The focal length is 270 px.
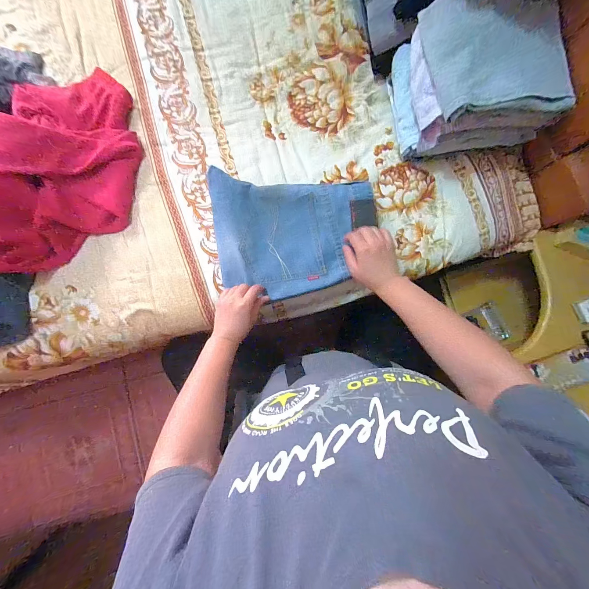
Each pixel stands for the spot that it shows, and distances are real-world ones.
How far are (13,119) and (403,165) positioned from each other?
751mm

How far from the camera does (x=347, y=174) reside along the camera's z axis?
0.591 meters

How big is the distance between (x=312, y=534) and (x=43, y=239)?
0.651 meters

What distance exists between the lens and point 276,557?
187mm

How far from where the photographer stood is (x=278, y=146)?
60.3 cm

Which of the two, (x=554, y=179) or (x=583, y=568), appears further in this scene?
(x=554, y=179)

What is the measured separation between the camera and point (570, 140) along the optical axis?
1.758 ft

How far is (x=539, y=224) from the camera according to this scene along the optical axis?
1.975 ft

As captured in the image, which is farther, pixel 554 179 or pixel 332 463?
pixel 554 179

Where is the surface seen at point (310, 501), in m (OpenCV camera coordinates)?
(0.013, 0.162, 0.214)

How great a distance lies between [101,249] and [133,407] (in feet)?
2.684

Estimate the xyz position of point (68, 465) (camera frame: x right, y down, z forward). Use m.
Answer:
(-0.836, 0.634, 1.013)

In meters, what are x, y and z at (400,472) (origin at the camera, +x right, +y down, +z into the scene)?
(0.084, 0.140, 0.216)

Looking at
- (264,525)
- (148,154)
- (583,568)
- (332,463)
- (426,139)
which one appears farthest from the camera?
(148,154)

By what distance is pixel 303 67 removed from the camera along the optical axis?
62.0 centimetres

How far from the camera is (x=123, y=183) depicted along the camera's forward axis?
56.3cm

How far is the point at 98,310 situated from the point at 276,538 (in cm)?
53.3

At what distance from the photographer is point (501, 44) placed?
0.462 meters

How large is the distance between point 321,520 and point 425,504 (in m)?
0.076

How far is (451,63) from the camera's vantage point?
45.0 centimetres

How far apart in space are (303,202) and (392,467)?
456 mm

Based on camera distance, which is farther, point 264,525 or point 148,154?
point 148,154

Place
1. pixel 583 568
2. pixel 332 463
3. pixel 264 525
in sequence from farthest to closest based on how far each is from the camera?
1. pixel 332 463
2. pixel 264 525
3. pixel 583 568
